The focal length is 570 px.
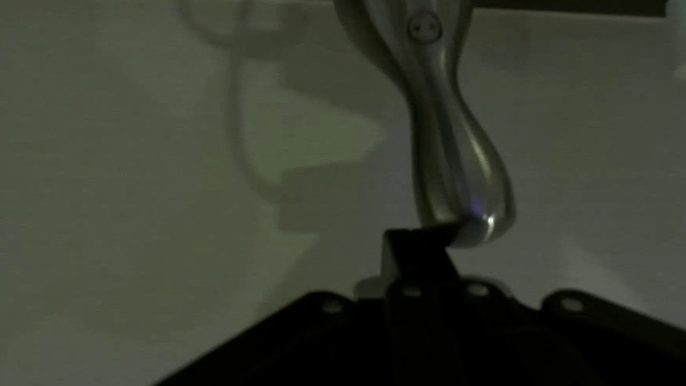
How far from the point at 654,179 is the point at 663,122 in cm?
3.2

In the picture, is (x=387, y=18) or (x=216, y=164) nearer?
(x=387, y=18)

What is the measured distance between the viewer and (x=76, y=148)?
0.995 feet

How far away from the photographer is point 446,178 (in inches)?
6.45

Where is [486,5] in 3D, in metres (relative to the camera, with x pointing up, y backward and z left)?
(0.102, -0.320, -0.078)

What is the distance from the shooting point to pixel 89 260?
30.2 cm

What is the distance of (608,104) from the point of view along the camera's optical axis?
0.331m

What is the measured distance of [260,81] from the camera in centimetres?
31.6

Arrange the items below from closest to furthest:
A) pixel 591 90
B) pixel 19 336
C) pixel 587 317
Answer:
pixel 587 317 < pixel 19 336 < pixel 591 90

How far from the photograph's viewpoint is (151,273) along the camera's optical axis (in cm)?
30.6

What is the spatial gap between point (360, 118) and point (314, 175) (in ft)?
0.134

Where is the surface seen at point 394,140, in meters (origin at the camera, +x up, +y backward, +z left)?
(0.029, -0.324, -0.028)

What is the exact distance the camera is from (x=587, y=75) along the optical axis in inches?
12.95

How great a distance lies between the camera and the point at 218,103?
12.33 inches

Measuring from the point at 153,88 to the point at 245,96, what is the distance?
0.050 metres

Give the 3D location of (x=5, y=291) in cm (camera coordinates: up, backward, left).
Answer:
(-5.3, -29.5, 18.0)

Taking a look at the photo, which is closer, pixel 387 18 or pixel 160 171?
pixel 387 18

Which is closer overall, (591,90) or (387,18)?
(387,18)

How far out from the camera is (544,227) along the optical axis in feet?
1.081

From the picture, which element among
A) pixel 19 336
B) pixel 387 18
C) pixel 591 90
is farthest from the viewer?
pixel 591 90

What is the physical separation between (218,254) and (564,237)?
0.195m

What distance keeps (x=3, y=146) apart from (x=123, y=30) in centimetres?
9.0

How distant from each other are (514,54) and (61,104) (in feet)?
0.818
